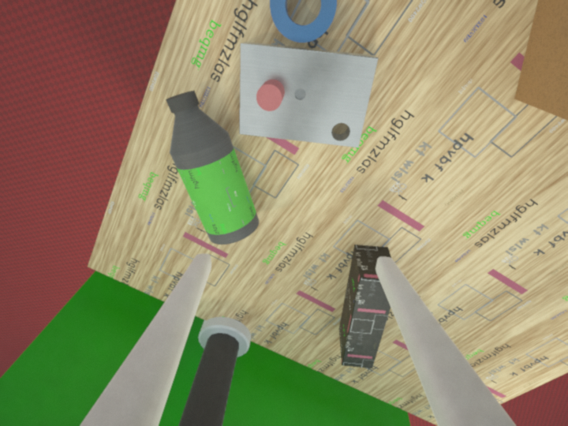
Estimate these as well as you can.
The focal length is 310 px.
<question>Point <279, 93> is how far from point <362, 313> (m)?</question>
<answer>~0.29 metres.</answer>
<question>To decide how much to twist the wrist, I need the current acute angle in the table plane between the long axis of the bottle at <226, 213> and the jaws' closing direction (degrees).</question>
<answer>~74°.</answer>
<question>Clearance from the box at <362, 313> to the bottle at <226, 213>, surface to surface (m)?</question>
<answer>~0.13 metres.</answer>
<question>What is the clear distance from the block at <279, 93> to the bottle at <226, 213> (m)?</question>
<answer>~0.01 metres.</answer>
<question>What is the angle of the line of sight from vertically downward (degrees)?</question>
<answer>~32°.</answer>
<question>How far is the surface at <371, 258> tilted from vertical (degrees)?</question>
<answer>~0°.</answer>
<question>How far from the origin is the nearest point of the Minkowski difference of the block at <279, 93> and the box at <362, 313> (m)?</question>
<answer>~0.15 metres.</answer>
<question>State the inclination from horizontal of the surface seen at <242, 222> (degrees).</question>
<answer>~45°.</answer>
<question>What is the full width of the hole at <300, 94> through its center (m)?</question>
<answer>~0.01 metres.</answer>
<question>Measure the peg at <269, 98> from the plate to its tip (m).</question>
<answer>~0.03 metres.</answer>
